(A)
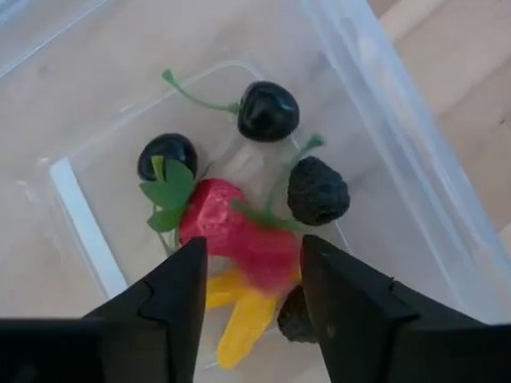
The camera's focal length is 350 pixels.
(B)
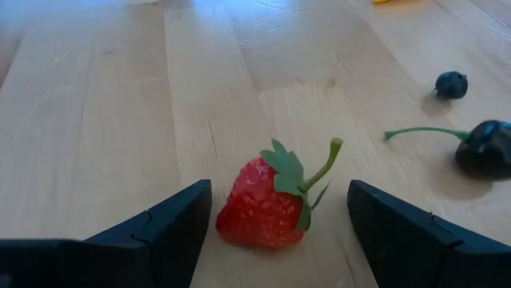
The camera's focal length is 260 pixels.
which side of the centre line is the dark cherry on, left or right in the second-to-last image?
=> Left
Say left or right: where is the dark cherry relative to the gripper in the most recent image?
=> Right
